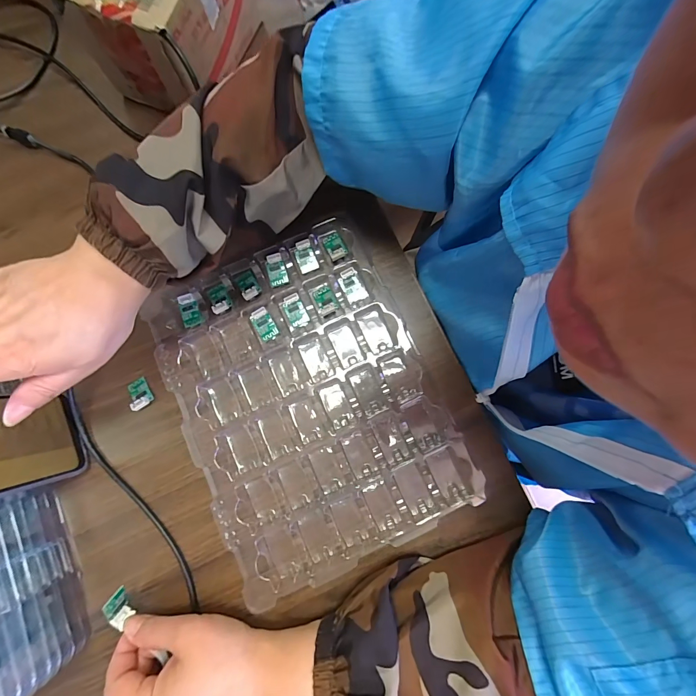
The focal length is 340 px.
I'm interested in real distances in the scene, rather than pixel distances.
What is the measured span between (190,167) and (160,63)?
0.17 metres

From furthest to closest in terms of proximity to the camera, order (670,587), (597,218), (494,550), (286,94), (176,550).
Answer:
(176,550) → (494,550) → (286,94) → (670,587) → (597,218)

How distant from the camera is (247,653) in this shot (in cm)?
23.5

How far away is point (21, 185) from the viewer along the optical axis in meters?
0.34

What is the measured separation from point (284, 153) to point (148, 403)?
0.779 ft

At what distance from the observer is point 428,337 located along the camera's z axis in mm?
310

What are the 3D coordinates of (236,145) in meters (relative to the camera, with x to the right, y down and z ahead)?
(-0.070, -0.127, 0.214)

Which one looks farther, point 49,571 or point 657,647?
point 49,571

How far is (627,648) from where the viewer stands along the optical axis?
186 mm

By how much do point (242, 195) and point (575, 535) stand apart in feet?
1.08

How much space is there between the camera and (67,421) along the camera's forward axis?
11.60 inches

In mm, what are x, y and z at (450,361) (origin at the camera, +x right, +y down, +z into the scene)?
(92, 13, 308)

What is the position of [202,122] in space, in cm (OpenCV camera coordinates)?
(-9.3, -14.5, 21.8)

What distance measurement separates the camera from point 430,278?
309 mm

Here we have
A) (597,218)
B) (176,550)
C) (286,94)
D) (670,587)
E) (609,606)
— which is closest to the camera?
(597,218)

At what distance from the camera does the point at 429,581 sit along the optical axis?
9.90 inches

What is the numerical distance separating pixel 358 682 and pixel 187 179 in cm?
32.8

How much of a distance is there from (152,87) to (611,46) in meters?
0.37

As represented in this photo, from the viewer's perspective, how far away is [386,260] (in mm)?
326

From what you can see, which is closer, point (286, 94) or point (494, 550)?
point (286, 94)

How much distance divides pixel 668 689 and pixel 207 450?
12.72 inches

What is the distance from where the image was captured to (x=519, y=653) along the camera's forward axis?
0.691ft

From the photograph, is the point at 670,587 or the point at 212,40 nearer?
the point at 670,587
